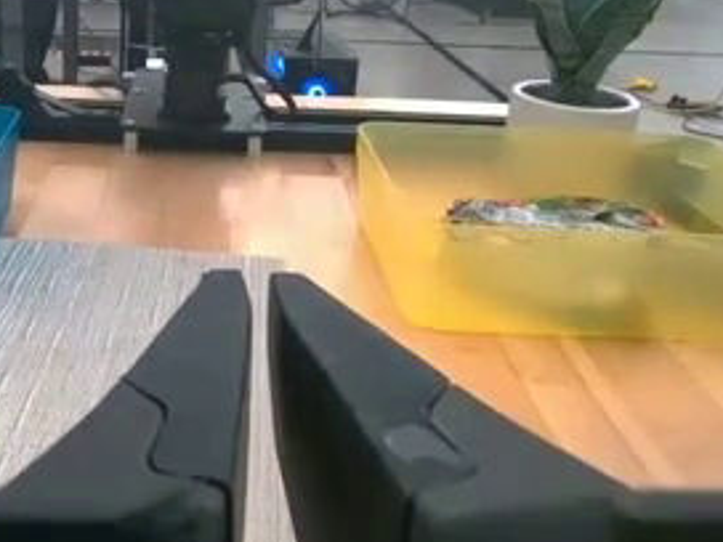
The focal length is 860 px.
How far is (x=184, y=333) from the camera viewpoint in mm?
86

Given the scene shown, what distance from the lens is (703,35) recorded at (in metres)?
5.250

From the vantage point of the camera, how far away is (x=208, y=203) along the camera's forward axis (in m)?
0.628

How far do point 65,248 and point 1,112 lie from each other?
0.406ft

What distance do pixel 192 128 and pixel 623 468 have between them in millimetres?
446

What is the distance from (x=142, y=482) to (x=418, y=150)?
61.4 cm

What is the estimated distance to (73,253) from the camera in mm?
523

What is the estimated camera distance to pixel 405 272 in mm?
495

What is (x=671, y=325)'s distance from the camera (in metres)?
0.517

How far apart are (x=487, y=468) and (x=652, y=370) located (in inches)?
17.50

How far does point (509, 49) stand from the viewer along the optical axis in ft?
15.391

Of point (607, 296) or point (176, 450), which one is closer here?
point (176, 450)

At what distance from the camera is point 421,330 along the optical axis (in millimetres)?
494

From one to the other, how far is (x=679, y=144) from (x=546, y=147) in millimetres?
93

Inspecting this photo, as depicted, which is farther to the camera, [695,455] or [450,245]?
[450,245]

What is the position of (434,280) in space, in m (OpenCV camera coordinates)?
(0.036, 0.004, 0.485)

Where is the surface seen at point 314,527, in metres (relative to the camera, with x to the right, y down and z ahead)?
(-0.005, 0.026, 0.090)

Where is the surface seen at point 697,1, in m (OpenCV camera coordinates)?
(1.956, -1.622, 5.457)

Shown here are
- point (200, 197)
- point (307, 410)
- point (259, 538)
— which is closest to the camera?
point (307, 410)

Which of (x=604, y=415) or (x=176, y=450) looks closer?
(x=176, y=450)

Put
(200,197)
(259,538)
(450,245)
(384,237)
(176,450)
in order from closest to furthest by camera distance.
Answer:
(176,450), (259,538), (450,245), (384,237), (200,197)

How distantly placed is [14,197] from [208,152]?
18.7 centimetres

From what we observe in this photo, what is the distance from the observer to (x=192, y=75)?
2.350 ft
